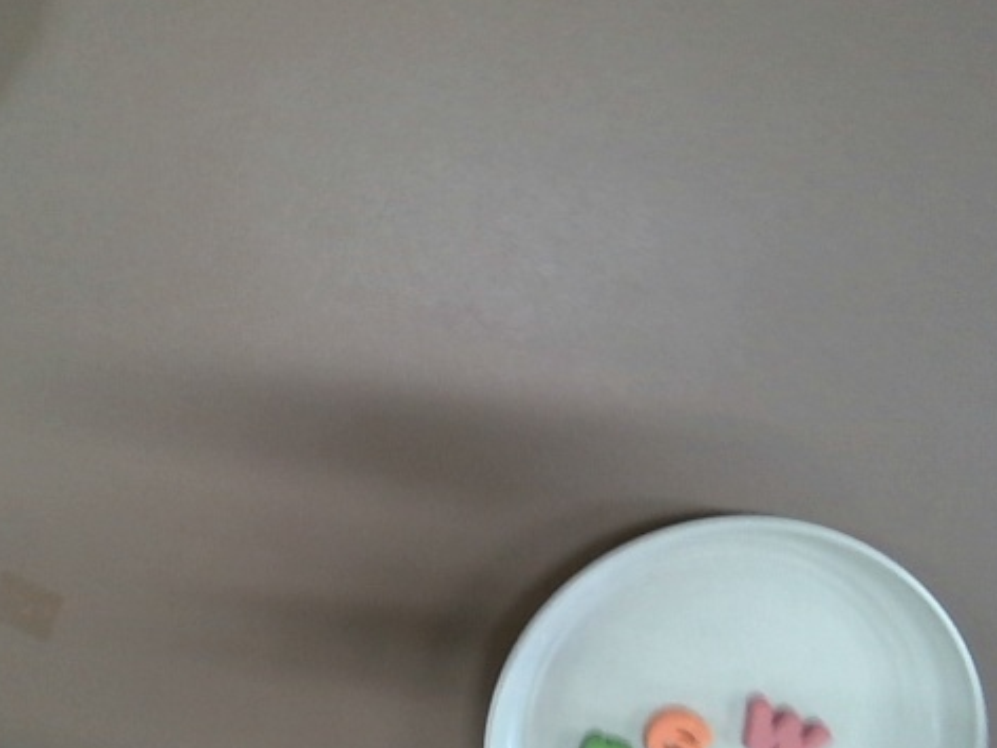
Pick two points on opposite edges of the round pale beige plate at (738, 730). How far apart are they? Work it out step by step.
Real span: about 19.7 cm
Edge pixels: (482, 736), (987, 736)
Span in pixels = 987 - 482 = 505 px
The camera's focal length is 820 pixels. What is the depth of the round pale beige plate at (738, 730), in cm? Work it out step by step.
Depth = focal length * real span / span in pixels = 820 * 19.7 / 505 = 32.0 cm
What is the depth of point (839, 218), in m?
0.31
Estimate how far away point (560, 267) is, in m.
0.32
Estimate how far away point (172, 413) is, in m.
0.34
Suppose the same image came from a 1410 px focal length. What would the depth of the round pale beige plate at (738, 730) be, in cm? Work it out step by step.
Depth = focal length * real span / span in pixels = 1410 * 19.7 / 505 = 55.0 cm
